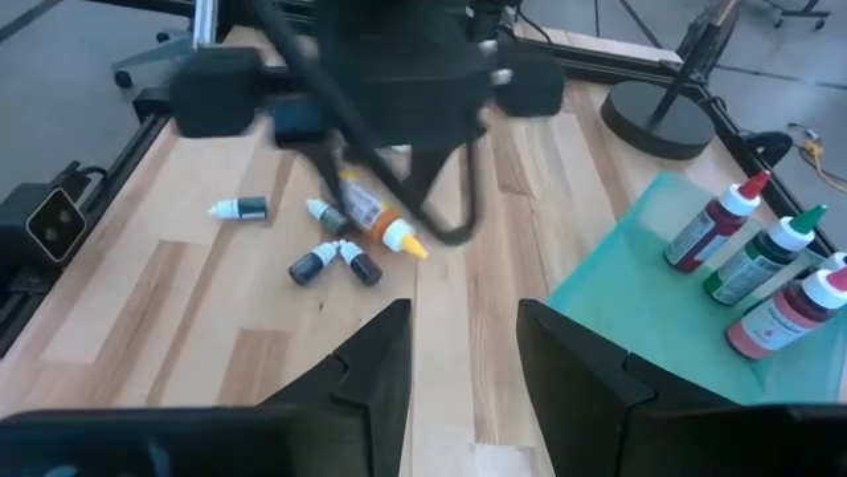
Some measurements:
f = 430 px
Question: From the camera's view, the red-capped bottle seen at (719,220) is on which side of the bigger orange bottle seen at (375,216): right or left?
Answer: Right.

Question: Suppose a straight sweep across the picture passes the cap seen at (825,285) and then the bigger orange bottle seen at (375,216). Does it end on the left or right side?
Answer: Left.

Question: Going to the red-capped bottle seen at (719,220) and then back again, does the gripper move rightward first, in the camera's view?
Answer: Yes.

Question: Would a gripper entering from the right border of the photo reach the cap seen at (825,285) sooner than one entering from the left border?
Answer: Yes.

